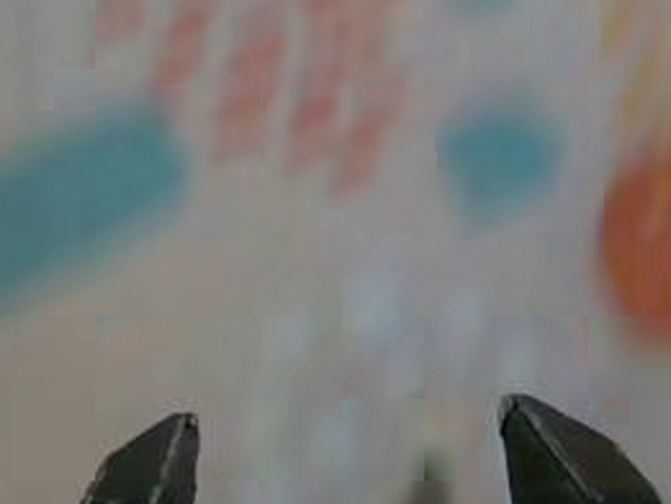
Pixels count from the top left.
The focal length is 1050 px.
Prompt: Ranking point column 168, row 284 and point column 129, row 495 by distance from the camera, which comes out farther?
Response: point column 168, row 284

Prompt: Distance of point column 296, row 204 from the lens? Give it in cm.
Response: 14.1 cm

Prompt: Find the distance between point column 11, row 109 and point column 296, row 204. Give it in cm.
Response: 4.4 cm

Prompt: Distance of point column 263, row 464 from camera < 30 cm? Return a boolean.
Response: true

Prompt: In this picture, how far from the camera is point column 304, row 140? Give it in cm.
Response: 14.3 cm

